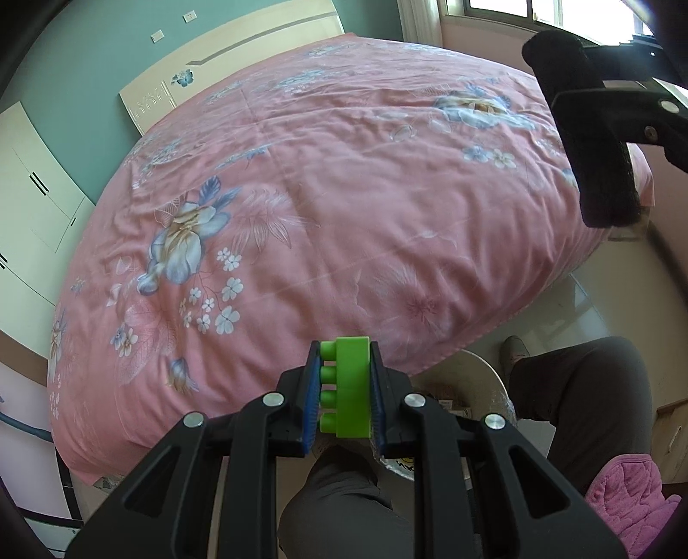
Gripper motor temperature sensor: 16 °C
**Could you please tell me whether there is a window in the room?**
Yes, there is.

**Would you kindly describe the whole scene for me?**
This is a wide-angle view of a bedroom, with a large bed under a pink floral cover, a pale headboard against a teal wall, white cabinets on the left and a window at the upper right. In the foreground, black gripper jaws hold a green block above a round bin. A person's legs in dark trousers and a pink quilted item can be seen at the lower right.

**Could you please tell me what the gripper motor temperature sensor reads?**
16 °C

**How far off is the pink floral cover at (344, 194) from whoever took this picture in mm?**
318 millimeters

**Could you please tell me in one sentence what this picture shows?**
A gripper holds a bright green block in front of a bed with a pink floral cover, while a person's legs are visible below.

